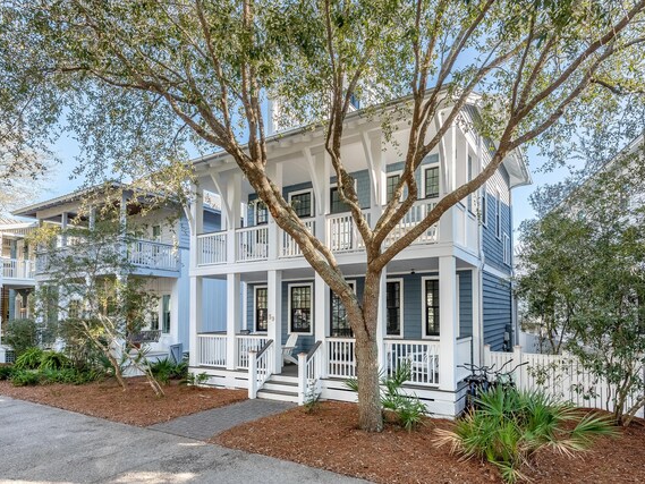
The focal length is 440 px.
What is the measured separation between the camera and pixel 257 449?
255 inches

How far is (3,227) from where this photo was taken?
70.8 ft

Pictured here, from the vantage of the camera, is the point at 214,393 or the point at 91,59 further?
the point at 214,393

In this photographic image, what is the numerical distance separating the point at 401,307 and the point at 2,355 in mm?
17803

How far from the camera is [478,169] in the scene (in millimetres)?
11497

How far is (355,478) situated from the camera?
540 centimetres

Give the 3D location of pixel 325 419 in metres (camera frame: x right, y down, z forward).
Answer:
(0.06, 3.13, 7.74)

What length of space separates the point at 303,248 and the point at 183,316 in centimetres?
1256

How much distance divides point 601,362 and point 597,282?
124 cm

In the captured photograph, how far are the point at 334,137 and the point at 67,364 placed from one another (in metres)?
11.6

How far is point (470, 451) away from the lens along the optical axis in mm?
5671

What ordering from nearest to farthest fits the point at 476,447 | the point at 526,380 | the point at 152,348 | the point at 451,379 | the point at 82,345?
1. the point at 476,447
2. the point at 451,379
3. the point at 526,380
4. the point at 82,345
5. the point at 152,348

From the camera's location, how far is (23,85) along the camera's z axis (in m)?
7.11

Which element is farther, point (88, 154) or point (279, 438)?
point (88, 154)

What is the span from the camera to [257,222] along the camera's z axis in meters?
14.2

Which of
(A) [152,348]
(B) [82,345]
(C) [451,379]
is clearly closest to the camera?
(C) [451,379]

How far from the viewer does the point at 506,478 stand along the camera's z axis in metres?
5.14

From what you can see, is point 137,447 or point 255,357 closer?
point 137,447

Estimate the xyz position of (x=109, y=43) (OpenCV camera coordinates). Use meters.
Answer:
(-3.19, -2.97, 6.59)

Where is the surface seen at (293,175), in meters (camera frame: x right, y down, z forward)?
(-0.88, -1.99, 13.12)

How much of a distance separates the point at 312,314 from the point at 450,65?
8060mm

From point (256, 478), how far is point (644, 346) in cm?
598

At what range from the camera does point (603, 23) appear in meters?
5.54
